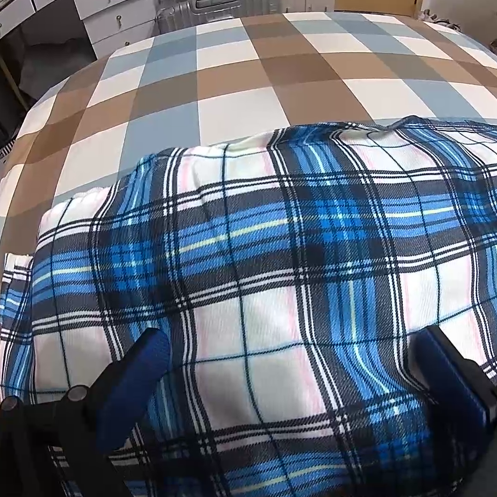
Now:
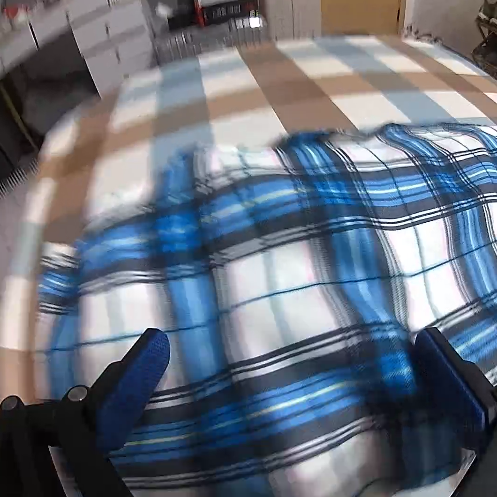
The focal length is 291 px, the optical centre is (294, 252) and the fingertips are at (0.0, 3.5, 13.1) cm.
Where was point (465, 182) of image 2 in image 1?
out of view
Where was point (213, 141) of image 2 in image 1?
[197, 129]
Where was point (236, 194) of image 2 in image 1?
[207, 218]
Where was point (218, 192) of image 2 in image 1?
[184, 214]
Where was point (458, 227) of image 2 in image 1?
[486, 266]
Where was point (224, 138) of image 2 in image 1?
[210, 125]
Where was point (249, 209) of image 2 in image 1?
[221, 240]
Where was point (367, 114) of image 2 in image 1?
[386, 103]
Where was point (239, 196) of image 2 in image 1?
[211, 220]
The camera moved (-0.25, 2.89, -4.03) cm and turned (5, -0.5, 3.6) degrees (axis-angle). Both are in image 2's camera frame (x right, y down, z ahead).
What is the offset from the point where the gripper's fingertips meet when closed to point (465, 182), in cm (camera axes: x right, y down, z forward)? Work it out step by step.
Match in image 1: out of view, so can't triangulate
Depth ≈ 18.6 cm
Right of the camera ≈ 12.8 cm
Down from the camera ≈ -5.3 cm
From the fingertips = (right, down, depth) − fingertips = (12.8, -5.3, 18.6) − (0.0, 3.5, 13.1) = (12.8, -8.8, 5.5) cm
Between the fingers? no
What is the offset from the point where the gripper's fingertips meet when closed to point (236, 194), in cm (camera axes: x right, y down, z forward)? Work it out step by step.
Match in image 1: (207, 218)
Lens distortion: small
Without the rotation = (207, 218) rotated by (-5, 0.5, -3.6) degrees = (209, 249)
Disparity in y = 249 − 194 = 55 px
Pixels from centre = 249 − 252 = -3 px
Depth = (focal length × move down − pixels from centre × move ahead) ÷ disparity = (291 × 2.89 − (-3) × (-4.03)) ÷ 55 = (840.99 − 12.09) ÷ 55 = 828.9 ÷ 55 = 15.1 cm
Right of the camera = (x − centre x) × depth ÷ focal length = (236 − 294) × 15.1 ÷ 291 = -3.0 cm
Down from the camera = (y − centre y) × depth ÷ focal length = (194 − 252) × 15.1 ÷ 291 = -3.0 cm
From the fingertips = (right, down, depth) − fingertips = (-3.0, -3.0, 15.1) − (0.0, 3.5, 13.1) = (-3.0, -6.5, 2.0) cm
Between the fingers? no
